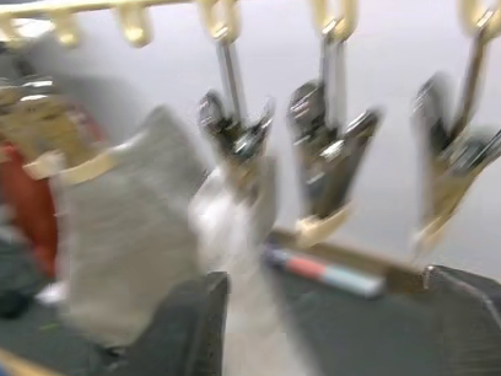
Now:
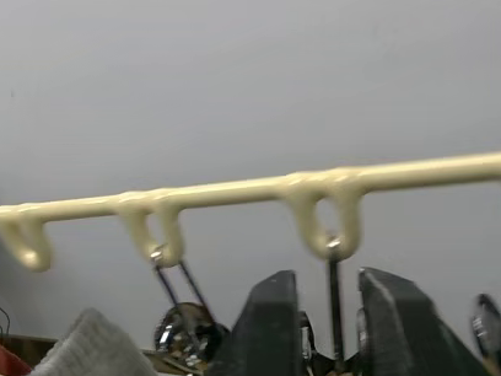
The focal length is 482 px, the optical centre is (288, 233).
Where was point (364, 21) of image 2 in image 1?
out of view
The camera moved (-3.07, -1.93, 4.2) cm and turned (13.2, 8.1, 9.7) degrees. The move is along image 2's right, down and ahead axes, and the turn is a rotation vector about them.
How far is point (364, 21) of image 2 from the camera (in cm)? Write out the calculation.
Same point in image 1: out of view, so can't triangulate
Depth by eye ≈ 71.0 cm
